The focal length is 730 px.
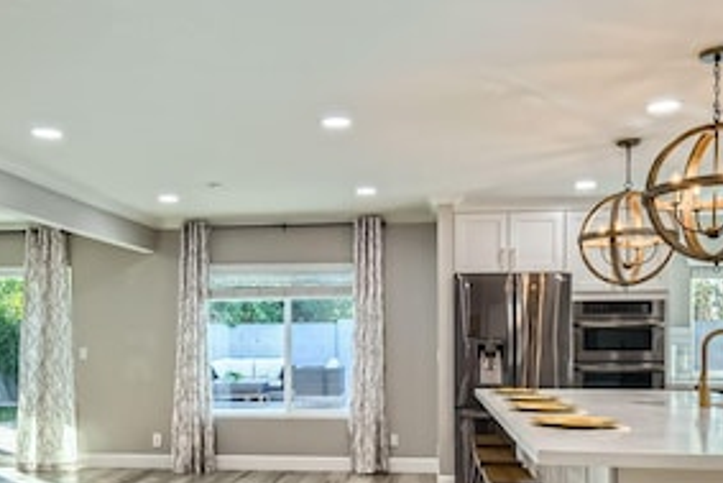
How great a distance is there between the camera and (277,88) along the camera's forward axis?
141 inches

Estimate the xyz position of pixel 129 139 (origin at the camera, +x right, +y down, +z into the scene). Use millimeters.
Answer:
(-1377, -577, 4457)

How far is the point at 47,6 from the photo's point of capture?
8.96 ft

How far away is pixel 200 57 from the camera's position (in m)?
3.20

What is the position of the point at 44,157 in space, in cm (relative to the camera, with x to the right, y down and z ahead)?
(-204, -51, 482)

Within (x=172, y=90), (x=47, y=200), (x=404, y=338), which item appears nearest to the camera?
(x=172, y=90)

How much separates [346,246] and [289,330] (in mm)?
1045

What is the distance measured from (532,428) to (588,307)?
3.64 metres

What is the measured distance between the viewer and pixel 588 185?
5786 millimetres

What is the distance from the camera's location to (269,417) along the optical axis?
730cm

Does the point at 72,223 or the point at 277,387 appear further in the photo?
the point at 277,387

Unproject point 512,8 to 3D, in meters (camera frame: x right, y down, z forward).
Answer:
(0.54, -0.81, 2.76)

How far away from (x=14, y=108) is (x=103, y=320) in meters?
4.18

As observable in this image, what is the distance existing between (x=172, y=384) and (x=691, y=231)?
576 centimetres

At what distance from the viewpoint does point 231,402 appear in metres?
7.46

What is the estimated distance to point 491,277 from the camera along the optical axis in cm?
619

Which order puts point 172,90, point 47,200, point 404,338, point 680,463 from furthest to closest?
1. point 404,338
2. point 47,200
3. point 172,90
4. point 680,463

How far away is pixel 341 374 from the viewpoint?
24.2 ft

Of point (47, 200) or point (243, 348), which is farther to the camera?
point (243, 348)

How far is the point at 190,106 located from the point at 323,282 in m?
3.85

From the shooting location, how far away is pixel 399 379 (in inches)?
280

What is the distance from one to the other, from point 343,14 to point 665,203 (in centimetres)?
190

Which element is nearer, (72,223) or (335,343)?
(72,223)
